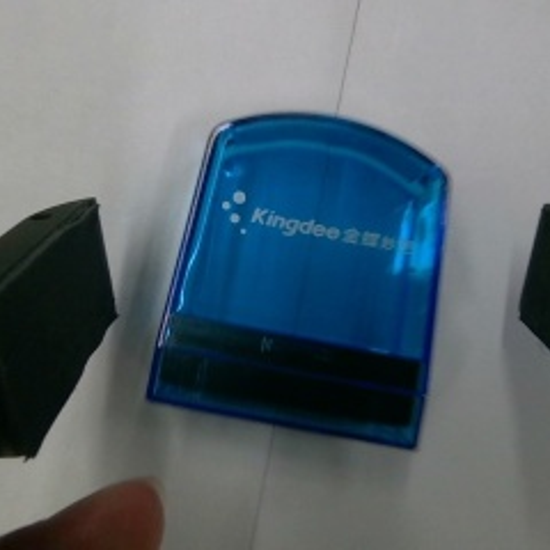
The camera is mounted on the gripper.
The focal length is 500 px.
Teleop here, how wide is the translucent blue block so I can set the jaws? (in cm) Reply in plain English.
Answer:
A grasp on the translucent blue block requires a jaw opening of about 4.9 cm.
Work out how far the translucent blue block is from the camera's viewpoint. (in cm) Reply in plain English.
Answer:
In this image, the depth of the translucent blue block is roughly 9.2 cm.
